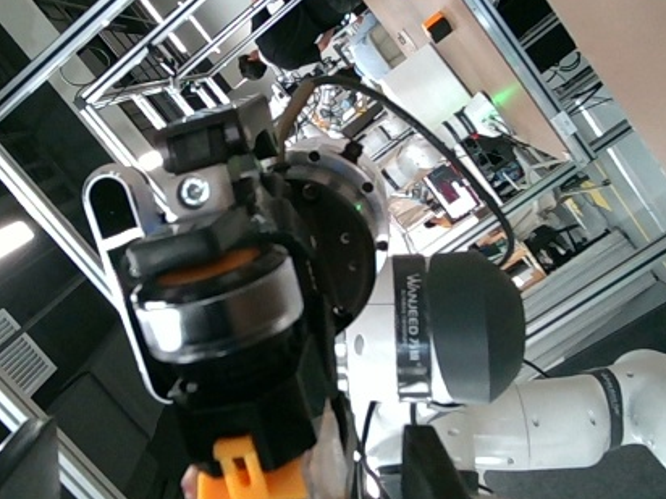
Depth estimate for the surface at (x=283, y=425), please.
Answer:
Roughly 6.7 in
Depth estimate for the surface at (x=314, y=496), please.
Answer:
Roughly 6.8 in
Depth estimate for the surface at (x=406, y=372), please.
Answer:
Roughly 14.0 in
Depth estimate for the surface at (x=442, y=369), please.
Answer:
Roughly 13.7 in
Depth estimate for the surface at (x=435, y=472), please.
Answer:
Roughly 5.1 in
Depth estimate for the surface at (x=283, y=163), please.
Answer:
Roughly 10.6 in
